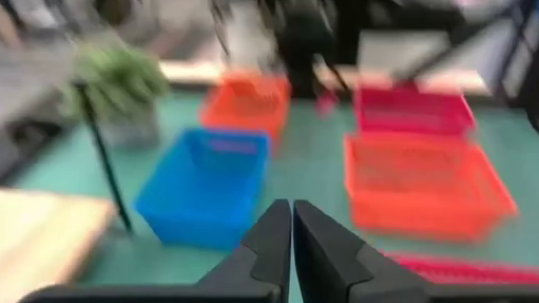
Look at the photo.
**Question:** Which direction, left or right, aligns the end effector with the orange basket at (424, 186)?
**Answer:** Right.

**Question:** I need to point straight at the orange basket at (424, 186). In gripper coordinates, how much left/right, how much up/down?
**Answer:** Right: 19.0 cm; down: 12.4 cm.

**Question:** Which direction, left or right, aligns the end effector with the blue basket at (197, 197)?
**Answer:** Left.

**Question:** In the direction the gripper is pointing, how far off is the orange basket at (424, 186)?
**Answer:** 28.4 cm.

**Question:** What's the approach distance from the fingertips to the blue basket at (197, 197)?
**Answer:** 27.4 cm.

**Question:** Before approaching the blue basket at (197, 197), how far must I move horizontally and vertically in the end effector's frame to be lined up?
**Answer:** Left: 8.7 cm; down: 13.5 cm.

